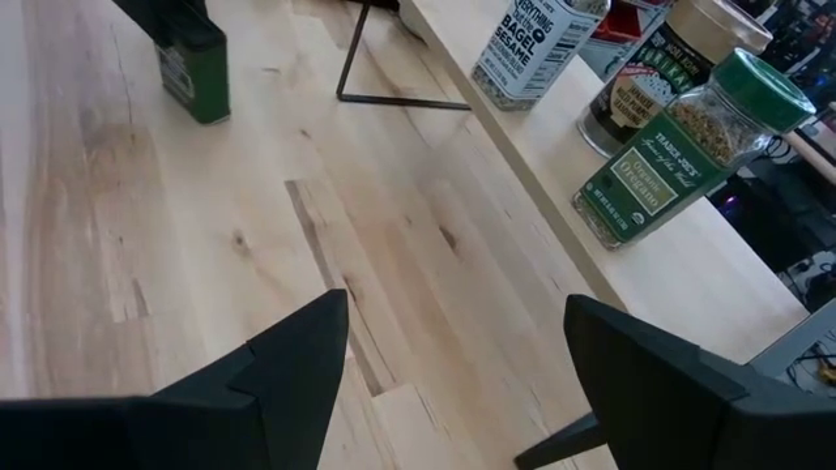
Prompt: Scanning the gripper right-to-left across the camera view, does it line up with the green-lidded spice jar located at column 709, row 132 before or after crossing where it is now?
Response: Before.

Prompt: Would the green-lidded spice jar mostly fit inside a crop of the image's right half?
Response: Yes.

